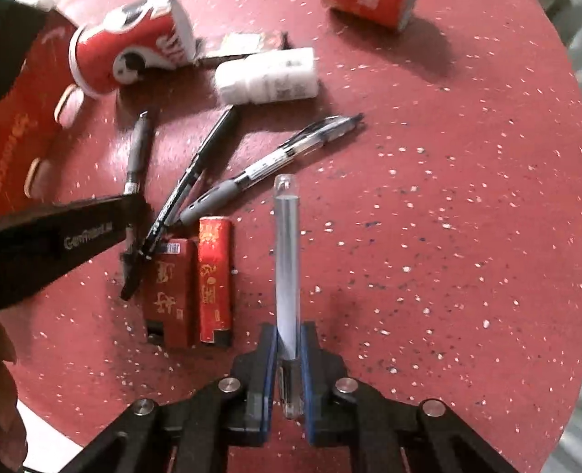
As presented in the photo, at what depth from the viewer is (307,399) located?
0.071m

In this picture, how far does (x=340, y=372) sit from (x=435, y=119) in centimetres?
14.3

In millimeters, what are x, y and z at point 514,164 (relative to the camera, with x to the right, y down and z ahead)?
(139, -48, 131)

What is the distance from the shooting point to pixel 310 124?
145 mm

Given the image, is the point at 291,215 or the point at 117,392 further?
the point at 117,392

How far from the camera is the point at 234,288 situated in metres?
0.145

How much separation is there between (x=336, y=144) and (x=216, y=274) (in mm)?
92

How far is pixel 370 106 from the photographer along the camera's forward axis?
0.469ft

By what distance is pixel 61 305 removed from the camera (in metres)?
0.160

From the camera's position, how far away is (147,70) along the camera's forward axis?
155 mm

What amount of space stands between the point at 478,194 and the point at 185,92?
0.187m

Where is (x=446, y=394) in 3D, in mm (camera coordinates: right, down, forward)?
(92, 91, 128)

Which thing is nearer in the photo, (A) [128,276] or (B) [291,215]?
(B) [291,215]

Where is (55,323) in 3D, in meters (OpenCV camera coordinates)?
(-0.191, 0.066, 0.160)

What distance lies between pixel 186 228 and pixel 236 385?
0.093 meters

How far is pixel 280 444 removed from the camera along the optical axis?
136 mm

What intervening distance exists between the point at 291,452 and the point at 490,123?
0.238 m

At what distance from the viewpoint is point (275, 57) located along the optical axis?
0.395 feet

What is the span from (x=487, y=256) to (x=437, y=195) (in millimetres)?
46

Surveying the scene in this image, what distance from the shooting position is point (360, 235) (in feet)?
0.458

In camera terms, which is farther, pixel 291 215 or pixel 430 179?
pixel 430 179
